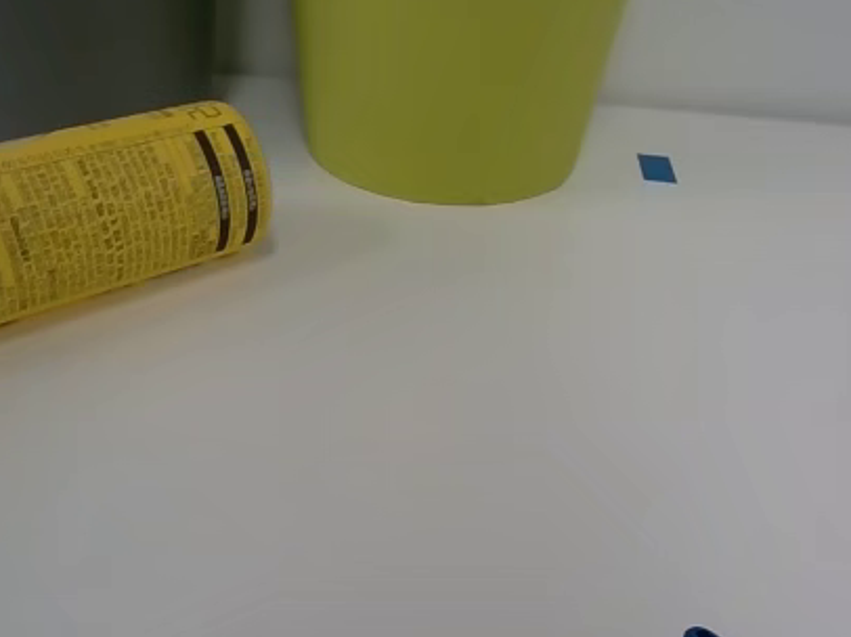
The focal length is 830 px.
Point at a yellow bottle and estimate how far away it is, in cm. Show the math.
Pixel: (68, 229)
Endpoints: (46, 135), (80, 304)
Size in the image = √((80 - 46)² + (304 - 135)²) = 172 px
True size ≈ 6.4 cm
Distance = focal length × true size / size in the image = 830 × 6.4 / 172 = 30.9 cm
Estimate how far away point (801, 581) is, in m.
0.246
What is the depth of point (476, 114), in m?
0.393
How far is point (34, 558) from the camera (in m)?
0.237
